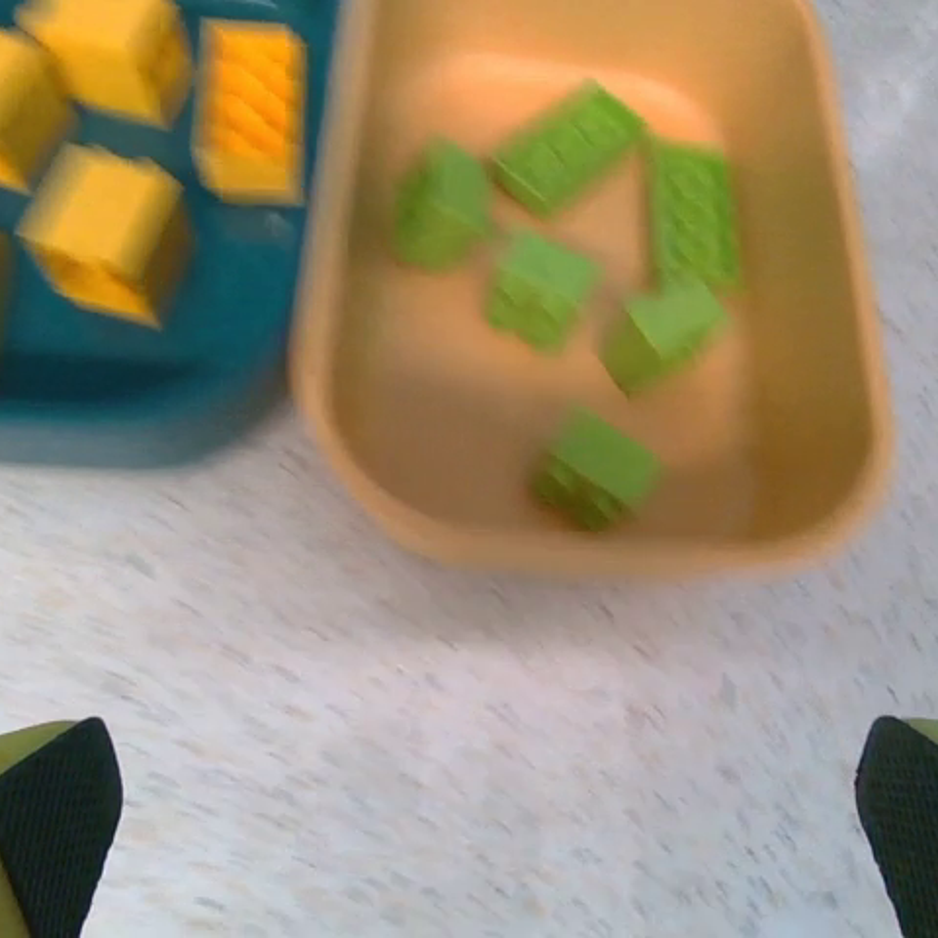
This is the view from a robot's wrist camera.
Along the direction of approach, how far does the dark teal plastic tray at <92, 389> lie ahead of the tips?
6.7 inches
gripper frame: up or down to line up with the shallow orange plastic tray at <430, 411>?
down
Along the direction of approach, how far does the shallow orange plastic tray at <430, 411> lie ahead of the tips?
7.0 inches
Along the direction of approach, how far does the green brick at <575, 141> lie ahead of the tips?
10.3 inches
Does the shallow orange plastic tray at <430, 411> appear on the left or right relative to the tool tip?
left
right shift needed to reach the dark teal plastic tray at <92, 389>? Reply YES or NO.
NO
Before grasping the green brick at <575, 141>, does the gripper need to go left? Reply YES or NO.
NO
